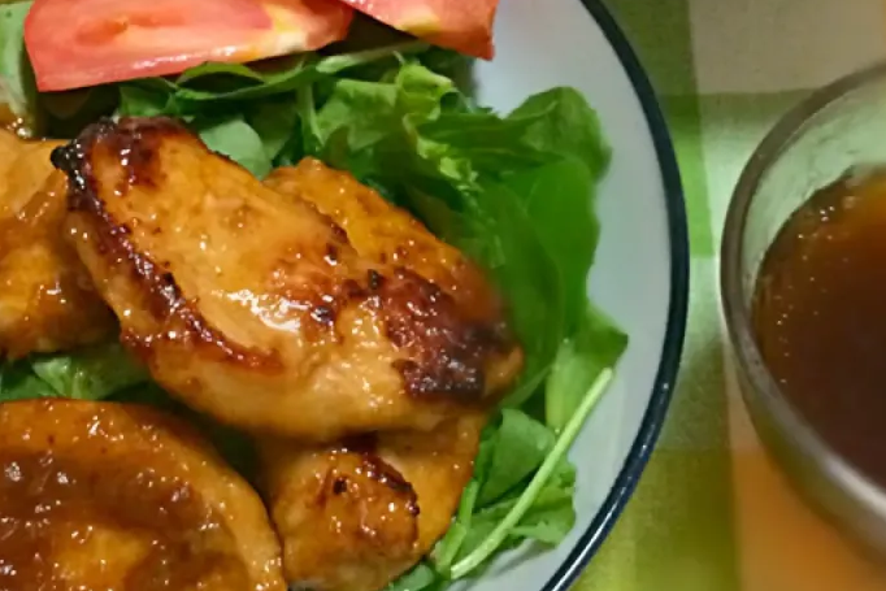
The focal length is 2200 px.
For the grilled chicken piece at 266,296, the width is 5cm.
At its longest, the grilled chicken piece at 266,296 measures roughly 10cm.
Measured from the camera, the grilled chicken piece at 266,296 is 44cm away.
